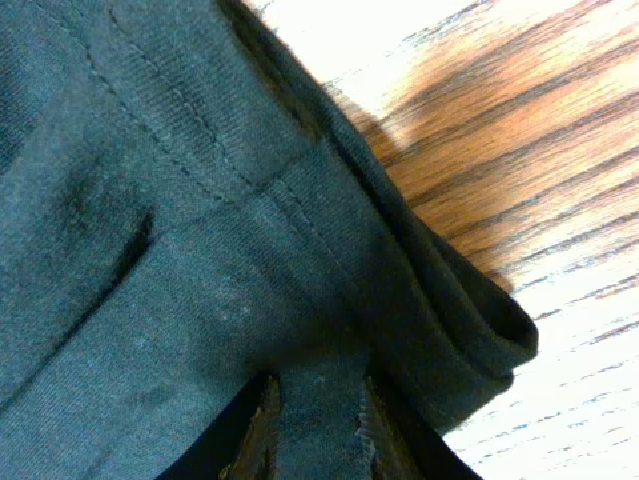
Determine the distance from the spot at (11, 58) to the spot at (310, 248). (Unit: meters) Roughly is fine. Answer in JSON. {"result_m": 0.07}
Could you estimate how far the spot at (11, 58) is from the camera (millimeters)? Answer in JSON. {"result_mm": 80}
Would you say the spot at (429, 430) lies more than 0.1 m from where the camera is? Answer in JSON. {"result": false}
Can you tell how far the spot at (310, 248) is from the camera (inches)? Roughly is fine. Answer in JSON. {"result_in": 3}
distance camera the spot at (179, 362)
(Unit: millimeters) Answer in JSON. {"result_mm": 94}
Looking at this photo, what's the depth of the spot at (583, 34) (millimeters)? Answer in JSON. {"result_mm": 71}
